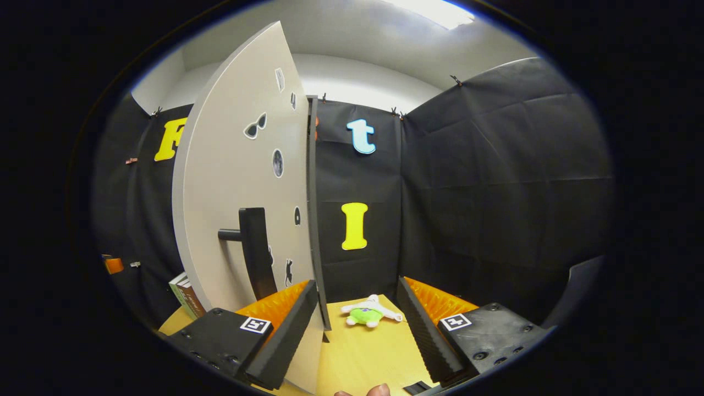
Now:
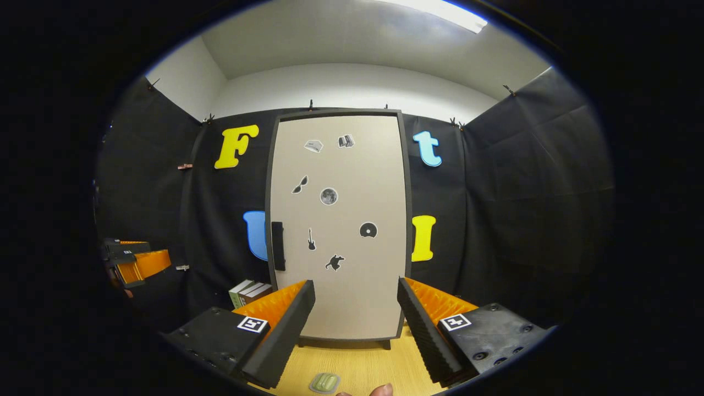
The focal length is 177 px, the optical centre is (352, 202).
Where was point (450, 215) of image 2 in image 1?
[384, 202]
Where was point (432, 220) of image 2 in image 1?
[364, 207]
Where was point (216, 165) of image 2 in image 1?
[156, 157]
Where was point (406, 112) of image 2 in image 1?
[344, 101]
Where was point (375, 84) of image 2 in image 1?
[318, 72]
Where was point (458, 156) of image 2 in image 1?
[395, 144]
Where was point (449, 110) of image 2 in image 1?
[391, 99]
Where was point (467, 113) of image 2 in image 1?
[409, 103]
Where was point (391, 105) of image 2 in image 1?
[329, 94]
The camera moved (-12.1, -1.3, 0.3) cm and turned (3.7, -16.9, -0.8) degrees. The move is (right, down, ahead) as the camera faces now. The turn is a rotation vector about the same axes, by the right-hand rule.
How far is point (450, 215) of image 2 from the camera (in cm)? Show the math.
Same point in image 1: (384, 202)
Lens distortion: too large to triangulate
Estimated depth ≈ 106.0 cm
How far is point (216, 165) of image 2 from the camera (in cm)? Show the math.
Same point in image 1: (156, 157)
Lens distortion: too large to triangulate
Estimated depth ≈ 82.6 cm
